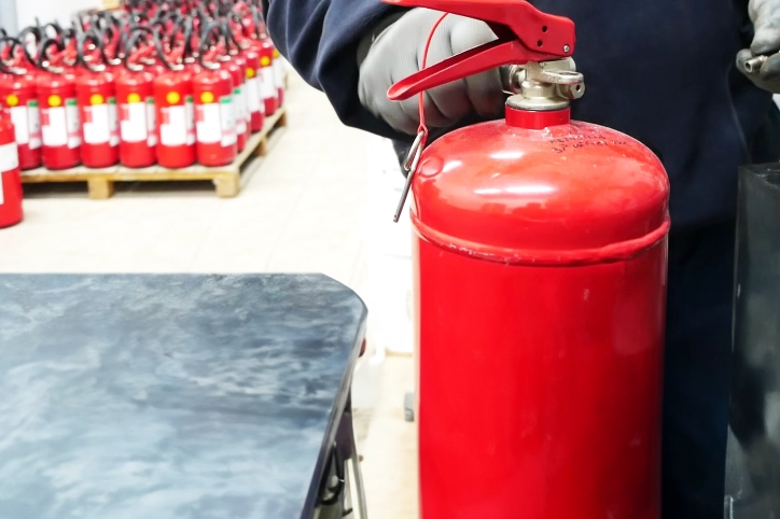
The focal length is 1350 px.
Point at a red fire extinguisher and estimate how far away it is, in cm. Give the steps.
Position in the image: (136, 110)
Opposite edges: (133, 36), (138, 168)
Apparent size = sqrt((138 - 133)**2 + (168 - 36)**2) = 132 px
Physical size ~ 48.3 cm
Distance = focal length * physical size / apparent size = 1350 * 48.3 / 132 = 494.0 cm
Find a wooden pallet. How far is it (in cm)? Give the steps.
Position in the image: (163, 174)
Opposite edges: (25, 183), (266, 153)
Apparent size = sqrt((266 - 25)**2 + (183 - 153)**2) = 243 px
Physical size ~ 89.7 cm
Distance = focal length * physical size / apparent size = 1350 * 89.7 / 243 = 498.3 cm
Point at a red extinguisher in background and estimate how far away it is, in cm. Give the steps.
Position in the image: (213, 107)
Opposite edges: (208, 26), (218, 165)
Apparent size = sqrt((218 - 208)**2 + (165 - 26)**2) = 139 px
Physical size ~ 51.0 cm
Distance = focal length * physical size / apparent size = 1350 * 51.0 / 139 = 495.3 cm
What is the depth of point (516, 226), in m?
1.972
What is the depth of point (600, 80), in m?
2.299
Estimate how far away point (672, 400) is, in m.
2.388
